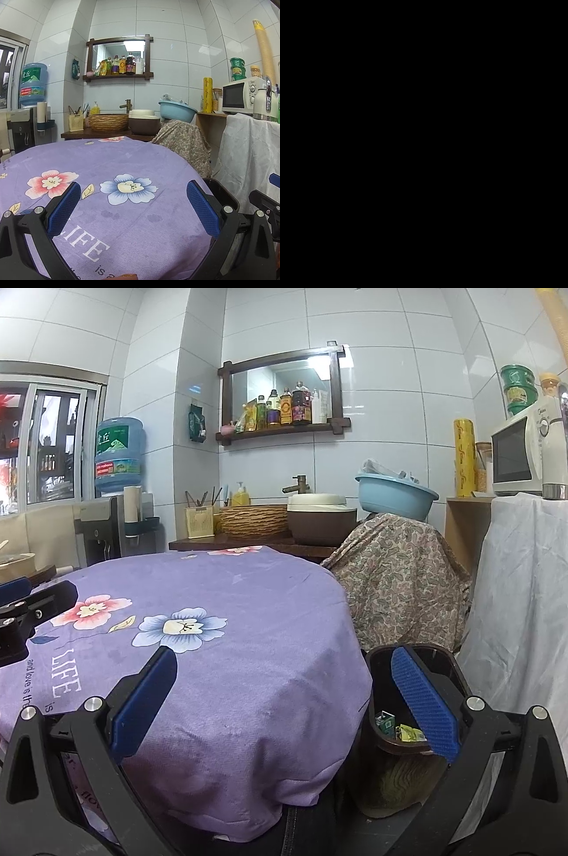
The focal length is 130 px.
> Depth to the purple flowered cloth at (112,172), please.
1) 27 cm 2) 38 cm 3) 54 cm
2
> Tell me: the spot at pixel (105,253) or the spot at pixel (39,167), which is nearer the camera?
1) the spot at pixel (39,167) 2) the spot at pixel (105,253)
2
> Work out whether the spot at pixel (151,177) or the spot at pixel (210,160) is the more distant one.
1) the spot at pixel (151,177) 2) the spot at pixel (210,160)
2
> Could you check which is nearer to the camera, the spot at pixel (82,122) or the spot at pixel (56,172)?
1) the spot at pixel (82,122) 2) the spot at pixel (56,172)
2
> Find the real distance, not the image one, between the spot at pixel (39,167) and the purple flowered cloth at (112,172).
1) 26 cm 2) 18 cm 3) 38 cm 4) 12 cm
1
